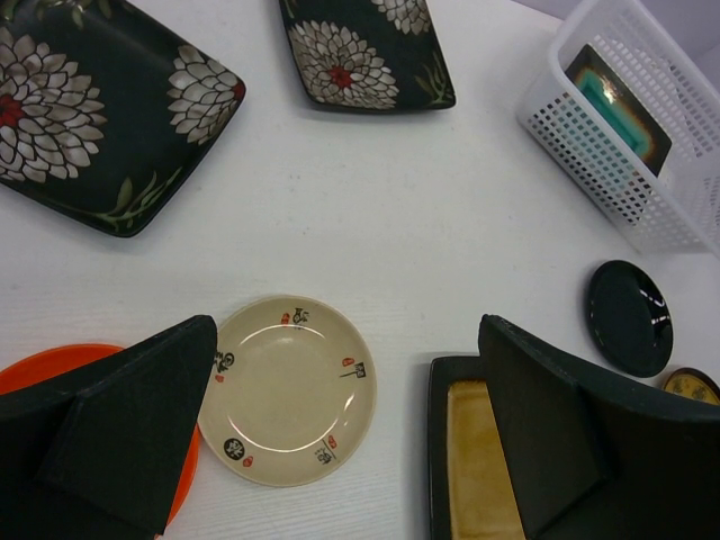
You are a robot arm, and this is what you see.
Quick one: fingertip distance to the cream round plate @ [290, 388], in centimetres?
about 23.7 centimetres
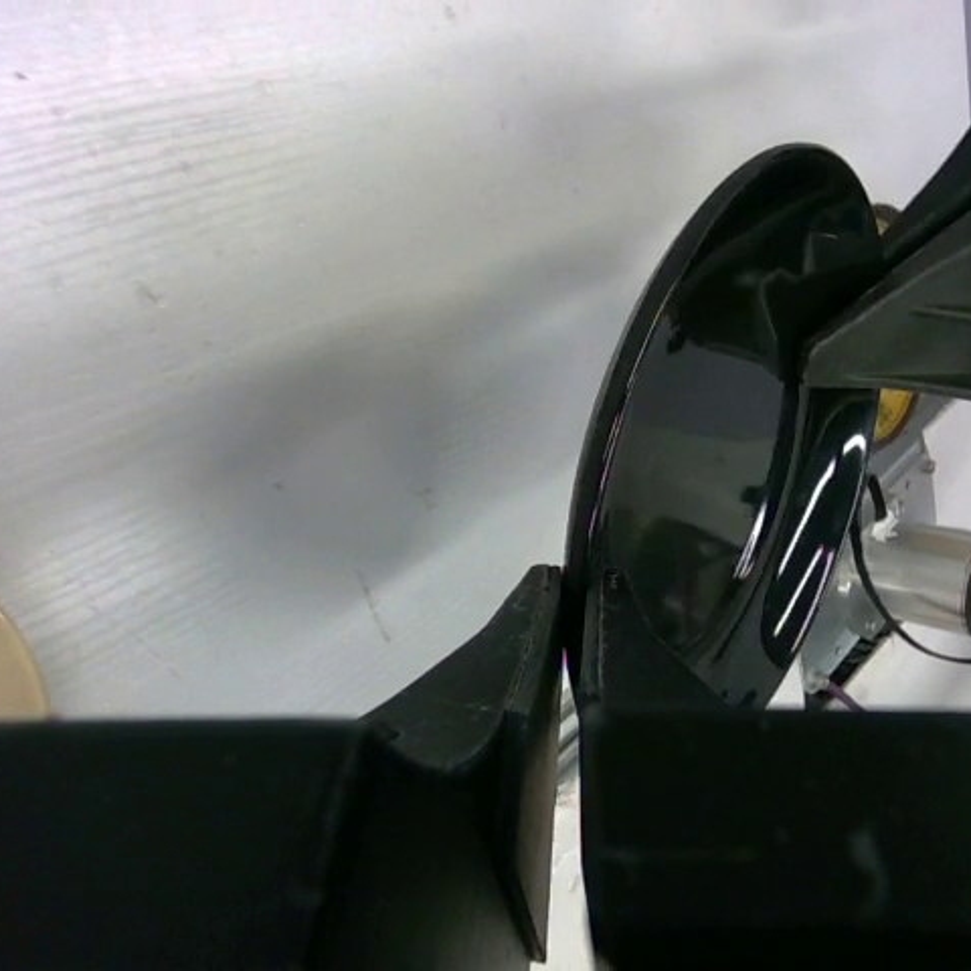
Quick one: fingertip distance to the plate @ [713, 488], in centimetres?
about 6.5 centimetres
